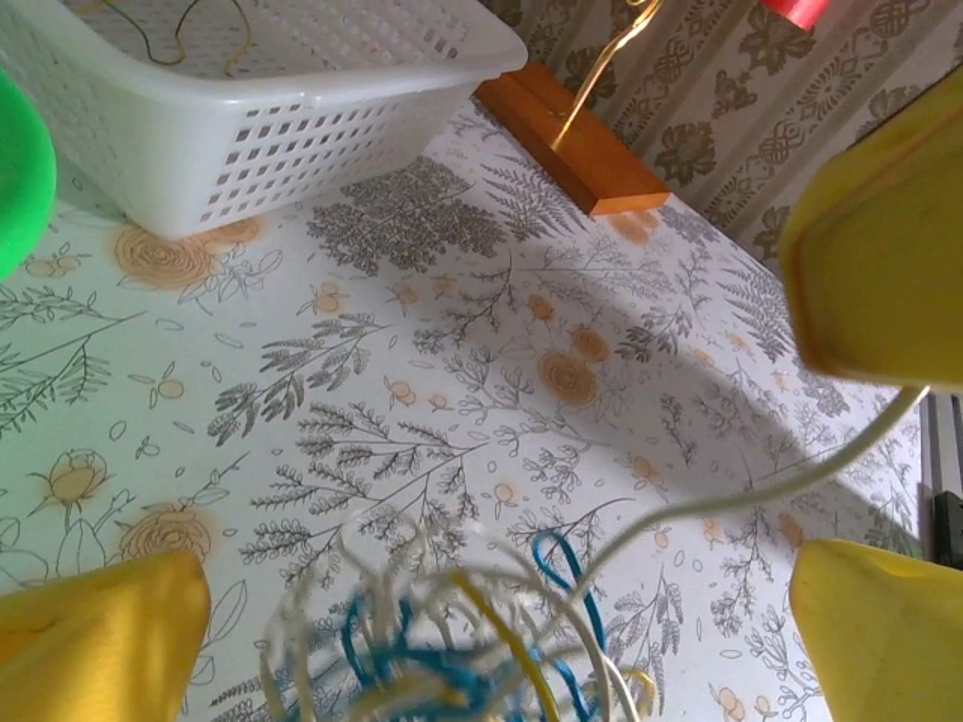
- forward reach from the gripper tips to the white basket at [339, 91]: 7.1 in
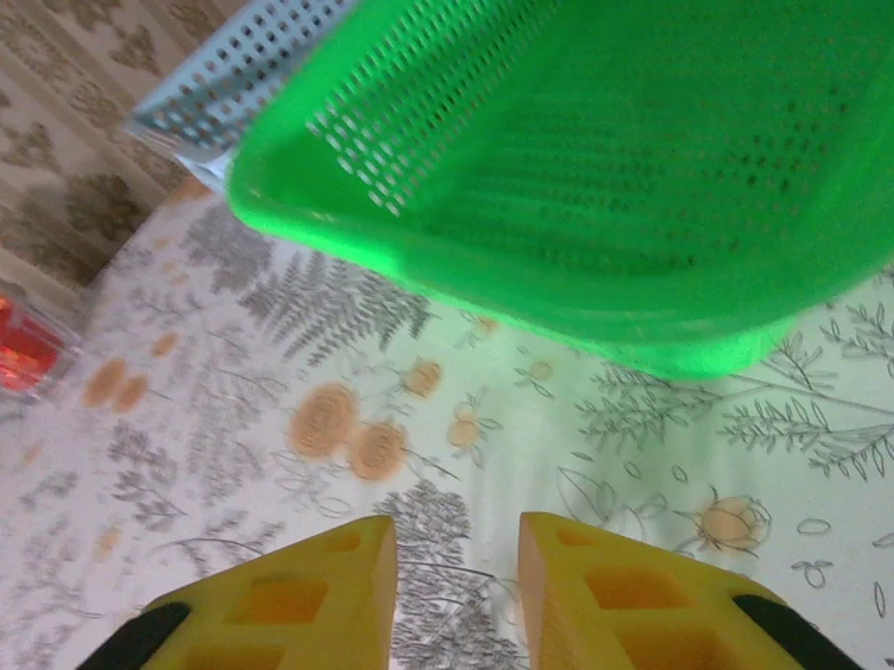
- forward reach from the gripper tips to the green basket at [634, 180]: 7.8 in
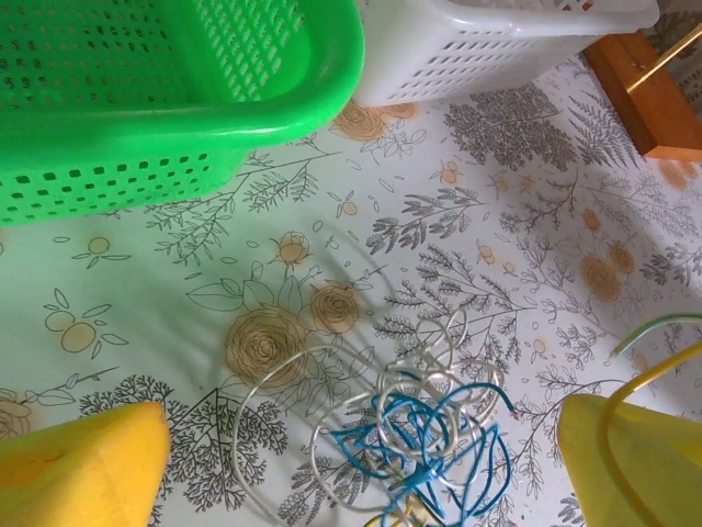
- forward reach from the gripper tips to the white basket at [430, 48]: 7.3 in
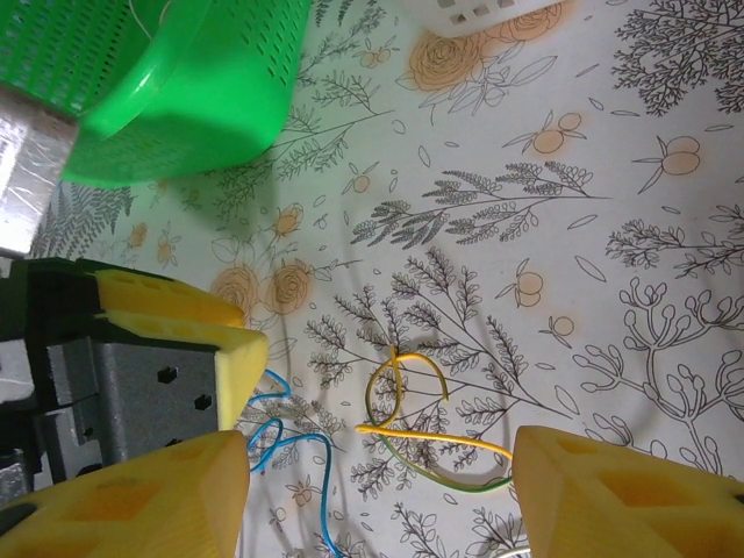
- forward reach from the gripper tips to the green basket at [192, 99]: 5.9 in
